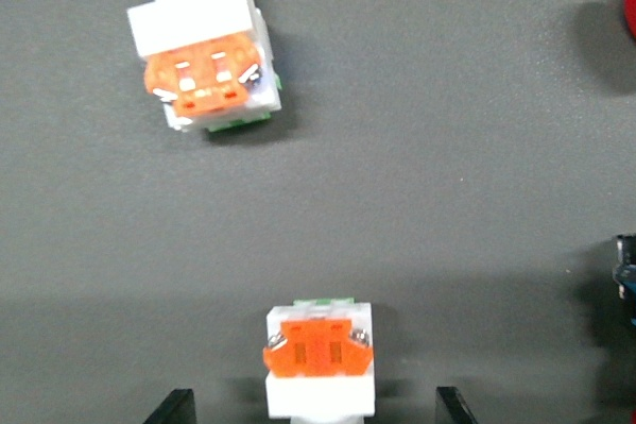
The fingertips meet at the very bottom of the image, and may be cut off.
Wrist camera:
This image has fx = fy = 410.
From where the picture was taken, the white-and-orange green button at (318,388) is about 140 mm away.
In the plane perpendicular to the gripper's axis, the tool must move to align with the white-and-orange green button at (318,388) by 2 mm to the right and 21 mm up.
